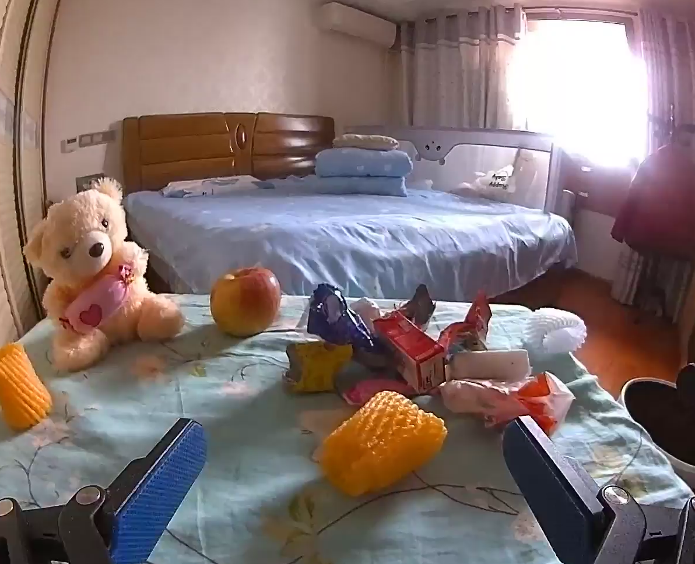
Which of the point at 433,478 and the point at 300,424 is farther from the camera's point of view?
the point at 300,424

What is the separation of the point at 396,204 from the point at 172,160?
1.622m

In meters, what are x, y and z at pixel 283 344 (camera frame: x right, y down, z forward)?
(-0.079, 0.075, 0.430)

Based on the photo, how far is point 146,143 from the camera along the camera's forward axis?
203.8cm

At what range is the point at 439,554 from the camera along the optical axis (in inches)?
6.86

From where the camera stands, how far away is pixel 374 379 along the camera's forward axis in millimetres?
356

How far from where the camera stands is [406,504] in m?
0.216

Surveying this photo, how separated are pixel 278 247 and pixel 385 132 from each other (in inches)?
91.82

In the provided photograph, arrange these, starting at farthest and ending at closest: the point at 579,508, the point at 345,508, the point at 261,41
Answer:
the point at 261,41 > the point at 345,508 > the point at 579,508

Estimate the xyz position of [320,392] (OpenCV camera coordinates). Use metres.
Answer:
(-0.027, 0.109, 0.344)

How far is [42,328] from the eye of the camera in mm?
421

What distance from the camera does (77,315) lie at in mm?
336

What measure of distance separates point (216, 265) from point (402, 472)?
0.598 meters

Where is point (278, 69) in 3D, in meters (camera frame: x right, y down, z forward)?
(-0.565, -1.782, 2.584)

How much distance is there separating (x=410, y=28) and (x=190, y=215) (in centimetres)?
324.3

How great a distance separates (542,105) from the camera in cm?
234.3

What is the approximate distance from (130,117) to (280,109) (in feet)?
4.013

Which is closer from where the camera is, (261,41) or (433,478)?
(433,478)

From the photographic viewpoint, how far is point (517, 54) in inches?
89.88

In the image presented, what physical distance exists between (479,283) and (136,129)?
2.293 meters

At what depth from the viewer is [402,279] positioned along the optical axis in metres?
0.778

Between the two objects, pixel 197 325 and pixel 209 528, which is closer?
pixel 209 528

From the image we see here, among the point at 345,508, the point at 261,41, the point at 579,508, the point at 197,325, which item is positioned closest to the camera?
the point at 579,508
